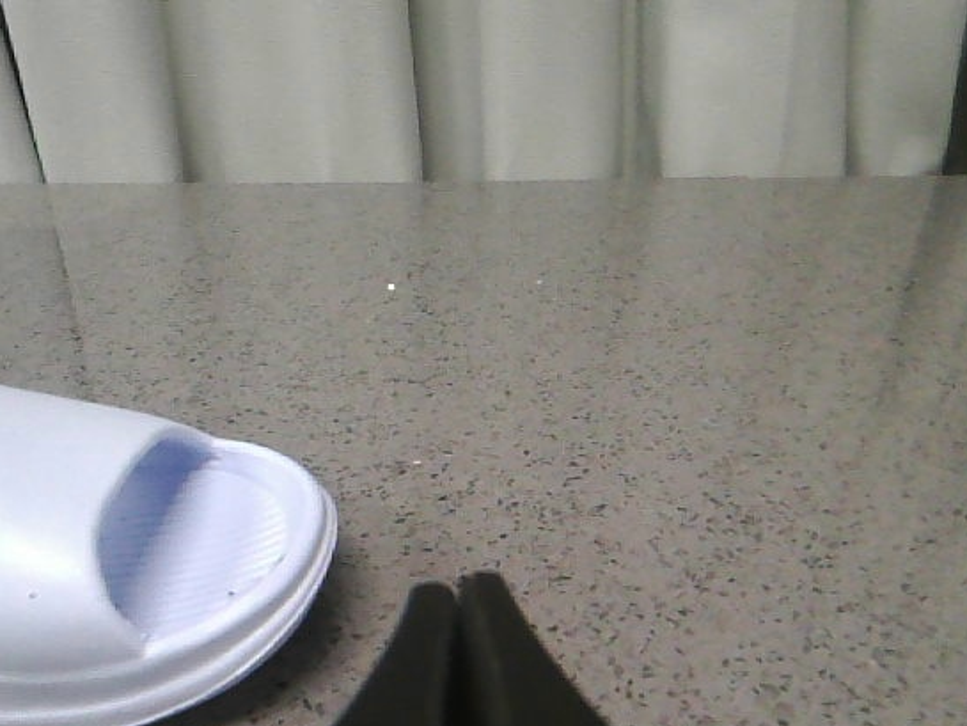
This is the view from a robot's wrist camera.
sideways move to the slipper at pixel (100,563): 7.6 cm left.
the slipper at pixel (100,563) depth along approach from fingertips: 6.5 cm.
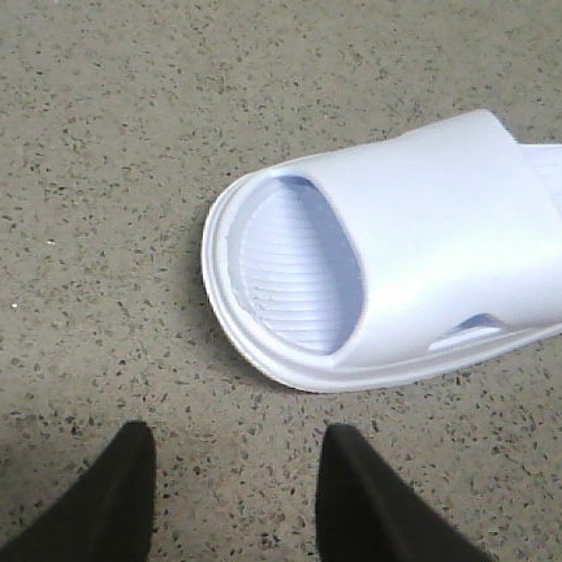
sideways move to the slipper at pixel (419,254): 6.2 cm right.
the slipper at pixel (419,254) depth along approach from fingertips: 11.1 cm.
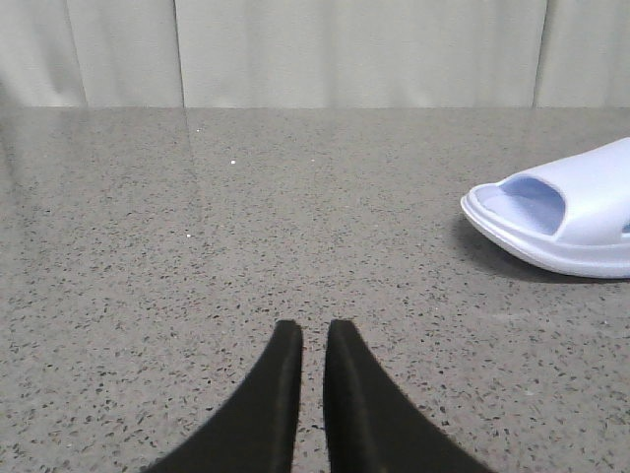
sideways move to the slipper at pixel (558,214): 14.4 cm right.
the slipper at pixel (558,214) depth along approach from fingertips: 16.8 cm.
